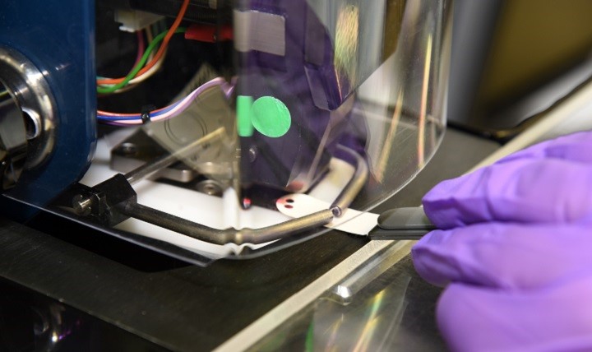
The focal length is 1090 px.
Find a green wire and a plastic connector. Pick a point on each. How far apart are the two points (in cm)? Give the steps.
Green wire: at (138, 65), depth ≈ 59.5 cm
Plastic connector: at (135, 20), depth ≈ 57.5 cm
Gap in the image plane ≈ 2.2 cm
Depth gap = 59.5 - 57.5 = 2.0 cm
Straight-line distance = sqrt(gap in the image plane^2 + depth gap^2) = sqrt(2.2^2 + 2.0^2) = 3.0 cm
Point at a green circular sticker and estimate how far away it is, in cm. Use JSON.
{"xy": [270, 117], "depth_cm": 53.9}
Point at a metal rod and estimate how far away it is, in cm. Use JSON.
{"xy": [251, 233], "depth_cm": 54.0}
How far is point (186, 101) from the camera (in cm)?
56.8
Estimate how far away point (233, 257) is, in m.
0.544
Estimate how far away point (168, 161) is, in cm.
59.2
